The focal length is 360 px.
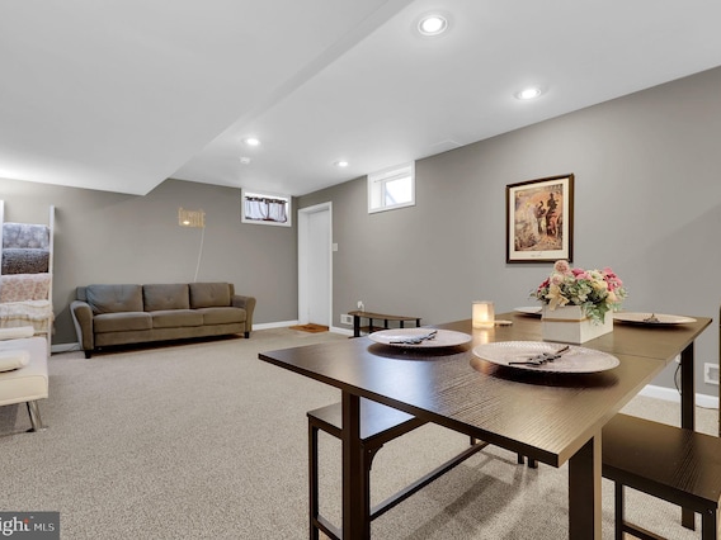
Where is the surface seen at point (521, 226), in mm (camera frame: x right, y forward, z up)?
(1575, 3449, 427)

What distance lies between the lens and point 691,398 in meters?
1.37

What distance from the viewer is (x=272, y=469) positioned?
1806 mm

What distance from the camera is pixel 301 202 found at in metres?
6.65

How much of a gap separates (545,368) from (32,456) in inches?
102

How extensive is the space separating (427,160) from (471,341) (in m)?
3.66

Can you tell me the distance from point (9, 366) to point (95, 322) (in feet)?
7.53

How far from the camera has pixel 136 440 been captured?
2.17 metres

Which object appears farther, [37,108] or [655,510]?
[37,108]

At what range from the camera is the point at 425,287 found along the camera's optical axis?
14.5 feet

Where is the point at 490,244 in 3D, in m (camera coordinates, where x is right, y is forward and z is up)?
(1.37, 3.72, 0.27)

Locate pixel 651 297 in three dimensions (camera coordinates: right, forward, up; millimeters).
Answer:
(2259, 2680, -212)

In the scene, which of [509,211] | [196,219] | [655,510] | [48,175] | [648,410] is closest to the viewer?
[655,510]

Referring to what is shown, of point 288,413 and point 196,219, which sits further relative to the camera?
point 196,219

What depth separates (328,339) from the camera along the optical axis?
5.21m

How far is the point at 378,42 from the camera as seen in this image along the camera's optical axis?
7.34 feet

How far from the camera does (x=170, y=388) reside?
3115 mm

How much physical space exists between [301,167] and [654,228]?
394 cm

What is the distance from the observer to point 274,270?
6.46 metres

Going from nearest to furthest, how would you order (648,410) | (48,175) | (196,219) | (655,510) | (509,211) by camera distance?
(655,510) < (648,410) < (509,211) < (48,175) < (196,219)

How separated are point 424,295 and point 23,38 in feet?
12.6

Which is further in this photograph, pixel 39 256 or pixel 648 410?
pixel 39 256

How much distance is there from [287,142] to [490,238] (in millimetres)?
2424
